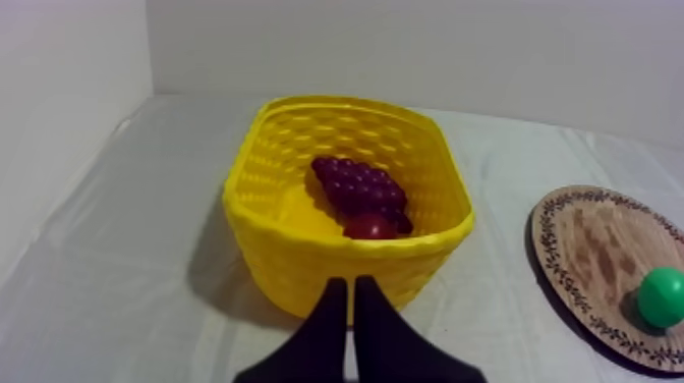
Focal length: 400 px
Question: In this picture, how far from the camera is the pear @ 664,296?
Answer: Roughly 0.294 m

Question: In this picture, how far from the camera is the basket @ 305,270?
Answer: Roughly 0.260 m

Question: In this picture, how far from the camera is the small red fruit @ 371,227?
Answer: Roughly 0.356 m

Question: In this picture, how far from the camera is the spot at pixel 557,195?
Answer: Roughly 0.493 m

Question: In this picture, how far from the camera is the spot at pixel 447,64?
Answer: Roughly 0.674 m

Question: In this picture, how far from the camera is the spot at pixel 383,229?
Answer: Roughly 0.360 m

